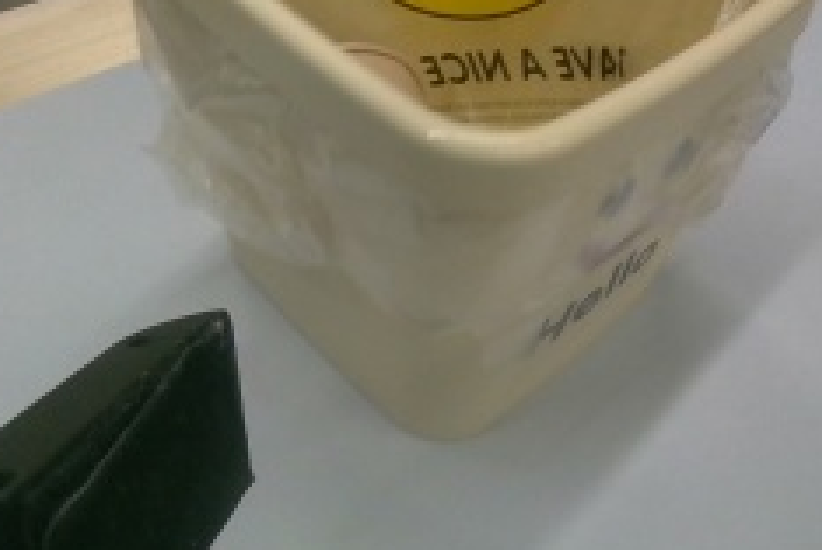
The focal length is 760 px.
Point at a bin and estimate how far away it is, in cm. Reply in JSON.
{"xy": [480, 204], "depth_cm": 16.1}
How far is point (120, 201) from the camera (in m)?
0.314
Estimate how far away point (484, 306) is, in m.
0.194
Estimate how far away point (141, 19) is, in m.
0.212
